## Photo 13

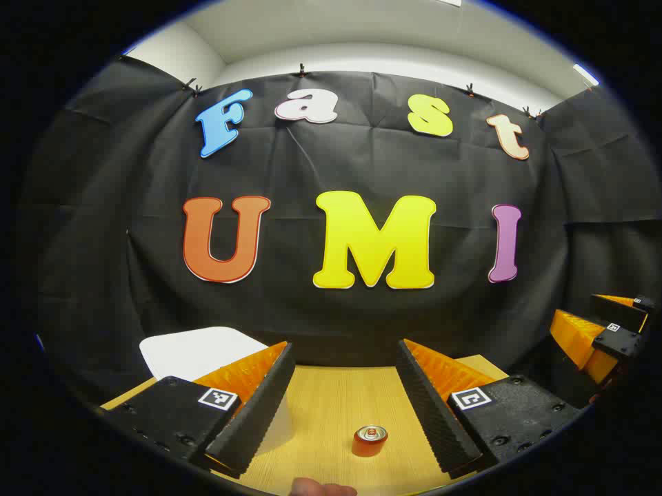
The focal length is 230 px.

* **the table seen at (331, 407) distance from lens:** 40.7 cm
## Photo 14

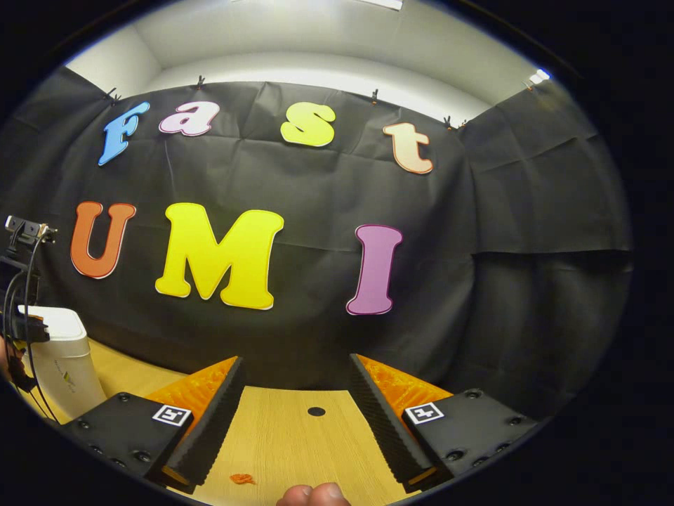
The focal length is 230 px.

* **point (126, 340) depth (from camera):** 43.2 cm
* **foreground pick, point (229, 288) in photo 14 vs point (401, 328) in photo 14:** point (229, 288) in photo 14
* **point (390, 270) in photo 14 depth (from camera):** 66.9 cm
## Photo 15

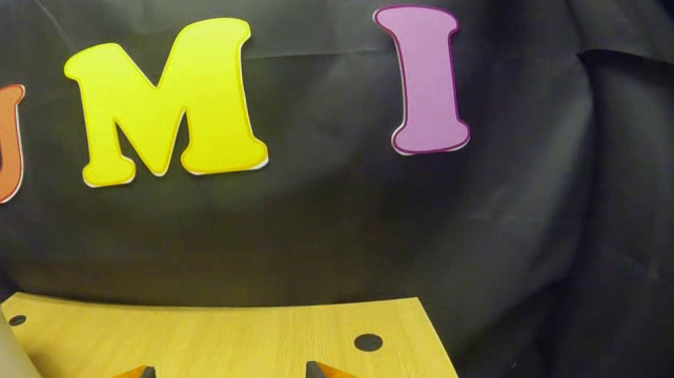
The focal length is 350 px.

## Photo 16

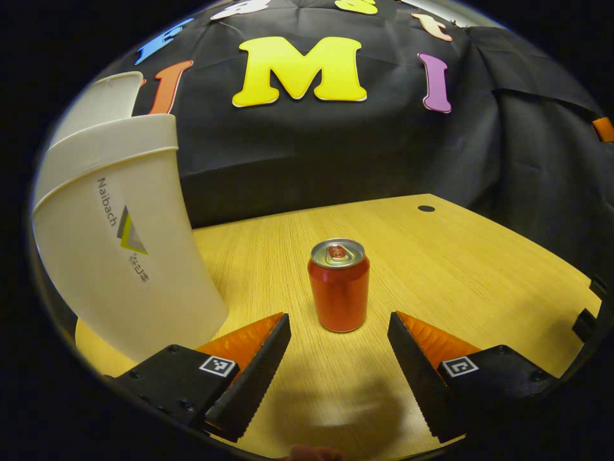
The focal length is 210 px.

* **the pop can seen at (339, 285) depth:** 16.8 cm
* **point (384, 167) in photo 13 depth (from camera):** 59.5 cm
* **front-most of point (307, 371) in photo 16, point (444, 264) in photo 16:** point (307, 371) in photo 16
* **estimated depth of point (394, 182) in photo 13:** 59.0 cm
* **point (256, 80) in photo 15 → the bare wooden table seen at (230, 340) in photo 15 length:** 53.7 cm
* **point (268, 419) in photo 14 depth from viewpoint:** 43.7 cm
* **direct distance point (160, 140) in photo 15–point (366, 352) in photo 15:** 56.4 cm
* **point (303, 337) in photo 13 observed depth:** 57.6 cm
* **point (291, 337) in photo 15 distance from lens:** 58.1 cm
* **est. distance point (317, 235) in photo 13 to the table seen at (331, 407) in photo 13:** 51.2 cm
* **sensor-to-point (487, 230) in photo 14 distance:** 72.6 cm
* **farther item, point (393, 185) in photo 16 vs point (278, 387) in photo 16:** point (393, 185) in photo 16
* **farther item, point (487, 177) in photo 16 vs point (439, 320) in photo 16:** point (487, 177) in photo 16
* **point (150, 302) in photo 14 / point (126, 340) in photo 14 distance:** 21.5 cm
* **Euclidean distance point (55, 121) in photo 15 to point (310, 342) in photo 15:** 69.7 cm
